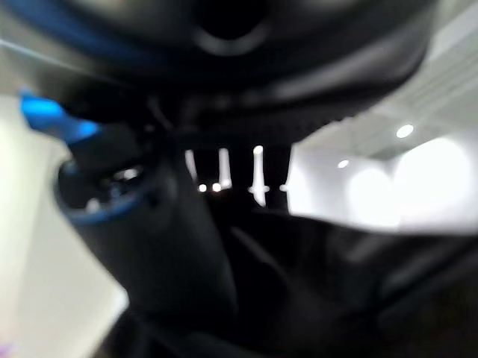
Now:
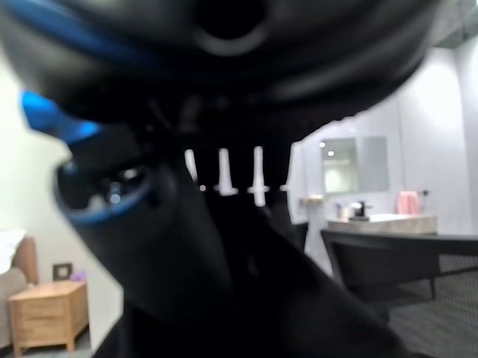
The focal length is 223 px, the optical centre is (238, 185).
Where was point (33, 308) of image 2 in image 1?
out of view
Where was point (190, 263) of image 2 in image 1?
on the gripper
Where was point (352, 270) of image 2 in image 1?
out of view
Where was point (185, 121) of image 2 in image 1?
on the gripper
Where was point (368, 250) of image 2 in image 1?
out of view
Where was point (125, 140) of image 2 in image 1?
on the gripper
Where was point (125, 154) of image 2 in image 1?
on the gripper
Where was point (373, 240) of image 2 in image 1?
out of view
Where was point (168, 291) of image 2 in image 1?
on the gripper
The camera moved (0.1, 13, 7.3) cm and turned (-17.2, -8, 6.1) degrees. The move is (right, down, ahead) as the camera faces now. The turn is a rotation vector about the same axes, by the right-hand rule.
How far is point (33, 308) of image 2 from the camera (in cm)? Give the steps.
Same point in image 1: out of view, so can't triangulate
Depth by eye ≈ 156.3 cm
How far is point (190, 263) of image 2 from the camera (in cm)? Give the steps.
Same point in image 1: it moves with the camera, so can't triangulate
Depth by eye ≈ 6.6 cm
